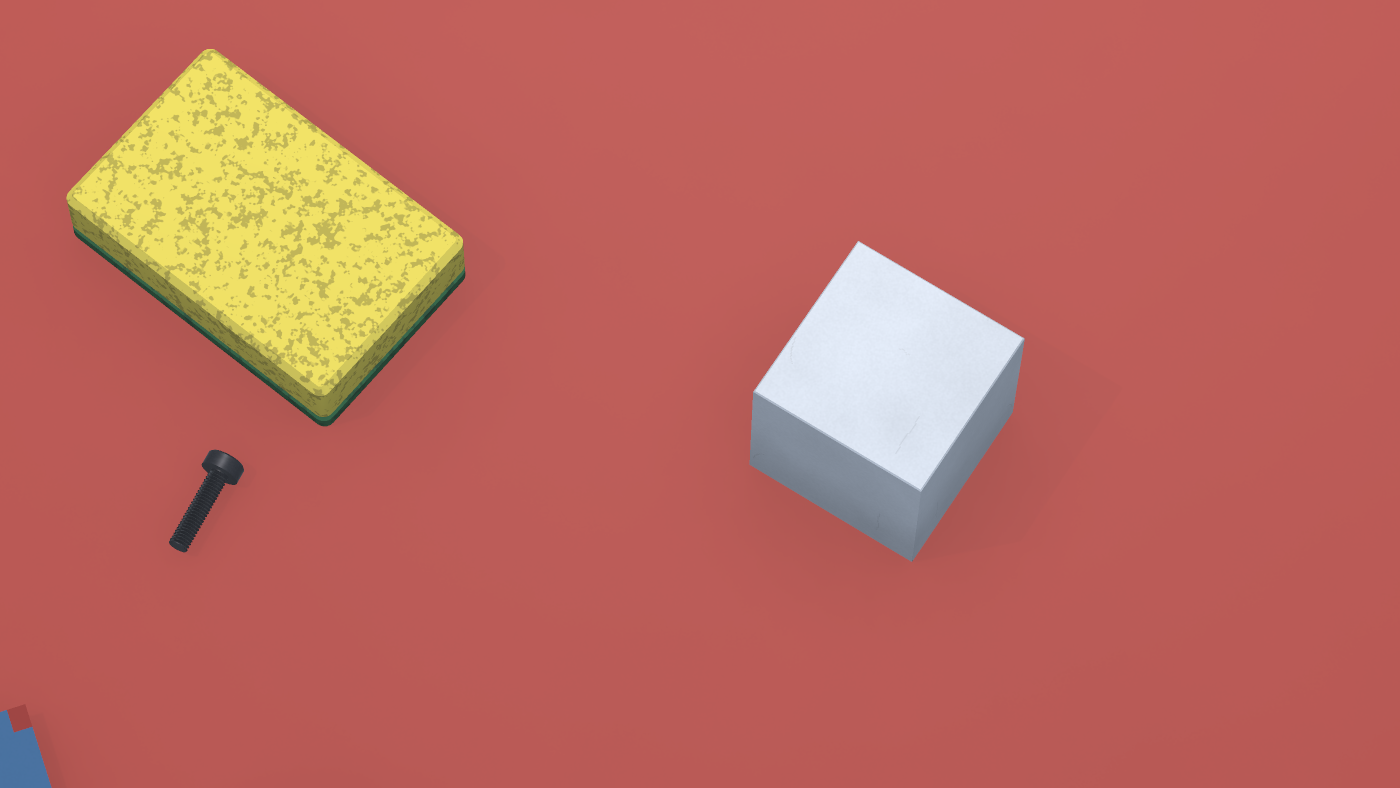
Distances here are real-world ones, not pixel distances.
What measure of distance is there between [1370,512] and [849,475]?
6.04 inches

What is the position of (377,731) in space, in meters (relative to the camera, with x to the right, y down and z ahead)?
(-0.090, 0.094, 1.525)

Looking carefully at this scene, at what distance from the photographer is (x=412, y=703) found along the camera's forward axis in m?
1.528

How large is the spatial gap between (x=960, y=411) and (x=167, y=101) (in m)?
0.250

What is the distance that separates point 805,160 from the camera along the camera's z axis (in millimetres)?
1594

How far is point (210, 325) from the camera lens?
1.557m

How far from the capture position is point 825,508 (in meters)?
1.550

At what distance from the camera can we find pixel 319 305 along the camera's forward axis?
1.547 meters

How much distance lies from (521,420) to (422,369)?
33mm

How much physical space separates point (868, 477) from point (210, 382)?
0.643ft

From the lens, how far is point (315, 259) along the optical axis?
1.552 metres

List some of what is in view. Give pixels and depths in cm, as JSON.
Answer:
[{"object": "sponge", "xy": [267, 236], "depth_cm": 155.5}, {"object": "block", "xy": [884, 400], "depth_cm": 150.6}]

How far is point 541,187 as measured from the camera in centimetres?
159.0

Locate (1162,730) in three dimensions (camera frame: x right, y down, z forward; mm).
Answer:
(129, 94, 1528)

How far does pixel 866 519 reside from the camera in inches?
60.57
